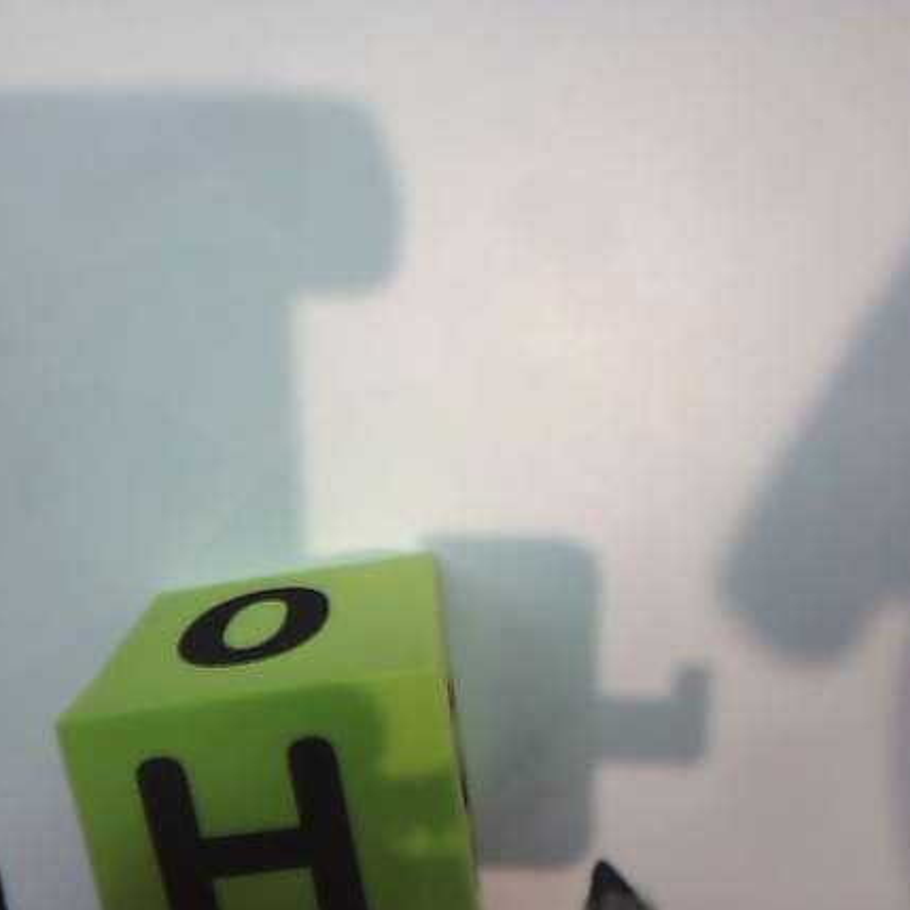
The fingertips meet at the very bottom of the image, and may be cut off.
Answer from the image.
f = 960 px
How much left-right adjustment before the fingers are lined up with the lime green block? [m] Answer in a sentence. The arm's lateral step to align the jaws with the lime green block is 0.006 meters left.
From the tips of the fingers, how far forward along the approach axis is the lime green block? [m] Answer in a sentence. Looking down the gripper's axis, the fingertips are behind the lime green block by 0.025 meters.
